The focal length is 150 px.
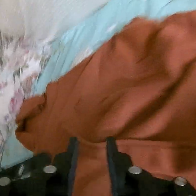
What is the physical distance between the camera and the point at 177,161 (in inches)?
4.90

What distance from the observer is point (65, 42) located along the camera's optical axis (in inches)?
19.28

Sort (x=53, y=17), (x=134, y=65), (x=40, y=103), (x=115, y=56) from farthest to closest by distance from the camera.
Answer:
(x=53, y=17)
(x=40, y=103)
(x=115, y=56)
(x=134, y=65)

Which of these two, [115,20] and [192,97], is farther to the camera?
[115,20]

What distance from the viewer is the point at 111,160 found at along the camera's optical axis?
9.2 cm

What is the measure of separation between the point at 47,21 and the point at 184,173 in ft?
1.943

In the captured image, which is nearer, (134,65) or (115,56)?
(134,65)

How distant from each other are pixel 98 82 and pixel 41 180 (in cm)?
22.6

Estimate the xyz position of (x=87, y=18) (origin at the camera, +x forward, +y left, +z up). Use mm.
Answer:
(435, 31, 251)

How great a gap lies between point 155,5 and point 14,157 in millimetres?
579

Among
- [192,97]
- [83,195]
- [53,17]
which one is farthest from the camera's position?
[53,17]

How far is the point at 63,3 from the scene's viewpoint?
0.410 m

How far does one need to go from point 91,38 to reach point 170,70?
257 mm

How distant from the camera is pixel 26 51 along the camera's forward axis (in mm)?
627

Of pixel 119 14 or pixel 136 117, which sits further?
pixel 119 14

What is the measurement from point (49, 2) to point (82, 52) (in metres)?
0.237

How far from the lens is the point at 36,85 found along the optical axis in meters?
0.554

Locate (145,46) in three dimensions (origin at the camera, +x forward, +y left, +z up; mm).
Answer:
(215, -73, 78)

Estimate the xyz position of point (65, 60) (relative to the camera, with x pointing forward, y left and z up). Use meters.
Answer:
(0.440, 0.098, 0.113)

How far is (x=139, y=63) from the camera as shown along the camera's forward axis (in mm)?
222

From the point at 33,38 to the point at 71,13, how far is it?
26.8 centimetres

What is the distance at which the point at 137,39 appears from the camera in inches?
9.01

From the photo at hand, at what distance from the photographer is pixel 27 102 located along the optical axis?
1.626 ft
